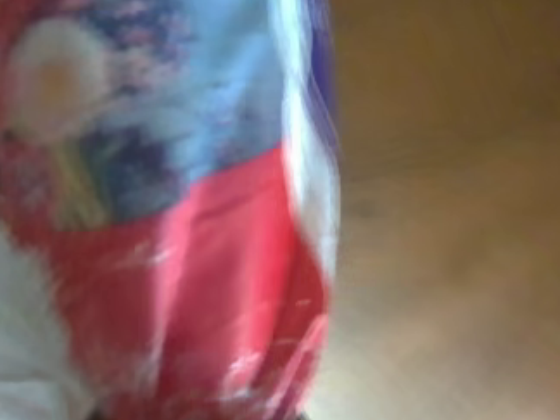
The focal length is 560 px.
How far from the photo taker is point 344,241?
277 millimetres

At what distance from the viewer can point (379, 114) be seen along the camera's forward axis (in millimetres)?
275

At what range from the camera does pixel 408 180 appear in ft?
0.981

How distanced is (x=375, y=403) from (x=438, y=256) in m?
0.088

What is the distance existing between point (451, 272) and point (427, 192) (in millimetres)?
57

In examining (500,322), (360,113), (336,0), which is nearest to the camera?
(336,0)

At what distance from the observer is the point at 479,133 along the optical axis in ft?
1.088

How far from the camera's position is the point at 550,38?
0.359 meters

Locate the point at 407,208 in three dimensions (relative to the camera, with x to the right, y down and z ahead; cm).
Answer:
(6.3, -0.1, 30.3)

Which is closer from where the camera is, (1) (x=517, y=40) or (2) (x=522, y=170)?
(1) (x=517, y=40)

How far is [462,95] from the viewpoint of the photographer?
0.314m

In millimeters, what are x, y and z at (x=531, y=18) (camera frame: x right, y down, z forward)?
(140, -109, 343)

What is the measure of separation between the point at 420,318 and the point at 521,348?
126mm

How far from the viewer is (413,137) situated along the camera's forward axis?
11.63 inches

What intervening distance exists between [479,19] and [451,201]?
9.6 centimetres

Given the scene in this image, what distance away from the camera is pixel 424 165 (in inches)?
12.02

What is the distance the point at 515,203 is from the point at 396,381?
0.440ft

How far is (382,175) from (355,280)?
5.3 centimetres

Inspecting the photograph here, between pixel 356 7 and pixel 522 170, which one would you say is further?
pixel 522 170

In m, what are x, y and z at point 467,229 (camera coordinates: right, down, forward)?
(0.105, 0.011, 0.343)

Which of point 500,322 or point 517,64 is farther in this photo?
point 500,322

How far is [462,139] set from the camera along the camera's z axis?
32.2cm

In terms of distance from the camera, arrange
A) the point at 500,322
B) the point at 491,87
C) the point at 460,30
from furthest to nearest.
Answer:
the point at 500,322 → the point at 491,87 → the point at 460,30
